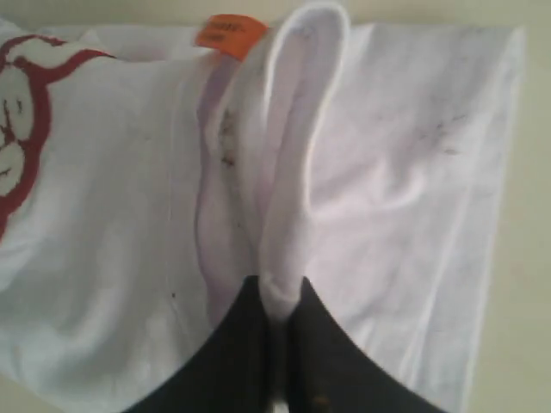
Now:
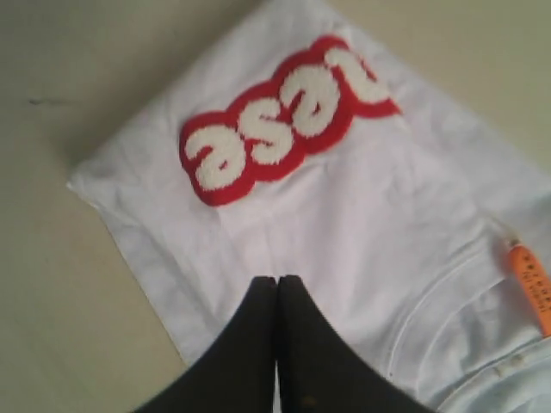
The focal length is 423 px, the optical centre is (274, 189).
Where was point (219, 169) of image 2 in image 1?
out of view
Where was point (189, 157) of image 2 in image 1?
out of view
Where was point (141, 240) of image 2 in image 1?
out of view
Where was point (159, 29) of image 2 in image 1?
out of view
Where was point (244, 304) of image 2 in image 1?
on the gripper
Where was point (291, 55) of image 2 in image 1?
out of view
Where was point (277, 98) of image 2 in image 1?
out of view
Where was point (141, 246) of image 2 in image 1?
out of view
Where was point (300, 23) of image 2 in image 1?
out of view
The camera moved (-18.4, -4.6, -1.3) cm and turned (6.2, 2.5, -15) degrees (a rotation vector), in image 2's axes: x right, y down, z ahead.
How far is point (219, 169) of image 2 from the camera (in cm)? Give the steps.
Match in image 1: out of view, so can't triangulate
Depth ≈ 29.8 cm
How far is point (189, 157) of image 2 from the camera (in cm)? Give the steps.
Match in image 1: out of view, so can't triangulate
Depth ≈ 30.6 cm
